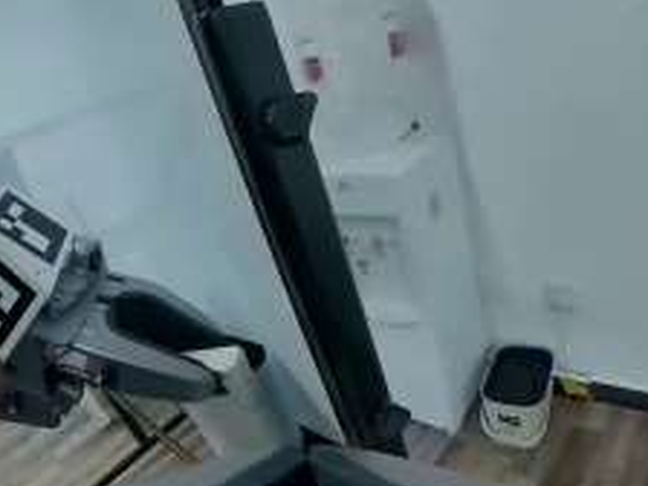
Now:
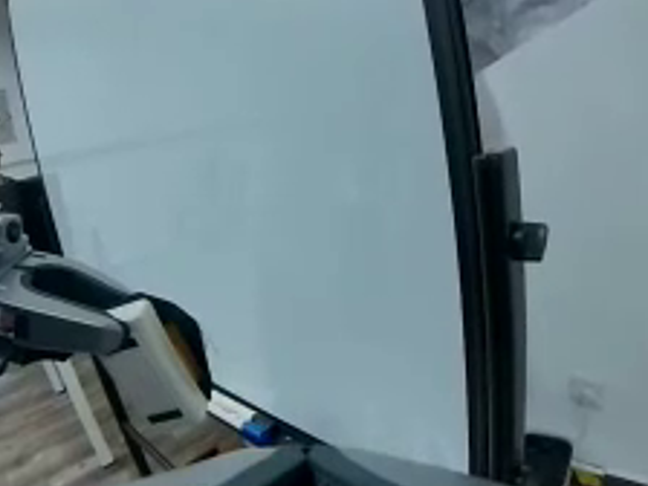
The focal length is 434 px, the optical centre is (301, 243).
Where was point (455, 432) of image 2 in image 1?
[306, 361]
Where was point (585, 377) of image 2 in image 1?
[559, 283]
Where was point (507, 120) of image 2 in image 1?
[440, 15]
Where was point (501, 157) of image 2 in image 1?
[227, 15]
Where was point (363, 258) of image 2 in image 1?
[171, 174]
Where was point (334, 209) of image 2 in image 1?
[136, 125]
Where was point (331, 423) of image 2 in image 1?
hidden
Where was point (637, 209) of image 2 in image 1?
[592, 96]
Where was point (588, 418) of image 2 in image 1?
[566, 324]
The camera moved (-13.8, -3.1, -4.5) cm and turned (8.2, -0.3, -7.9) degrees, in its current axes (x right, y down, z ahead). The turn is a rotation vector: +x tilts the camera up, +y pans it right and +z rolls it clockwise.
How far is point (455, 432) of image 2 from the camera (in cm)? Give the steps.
Same point in image 1: (306, 361)
Lens distortion: too large to triangulate
Depth by eye: about 33.6 cm
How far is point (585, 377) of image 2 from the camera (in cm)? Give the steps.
Same point in image 1: (559, 283)
Lens distortion: too large to triangulate
Depth by eye: about 107.5 cm
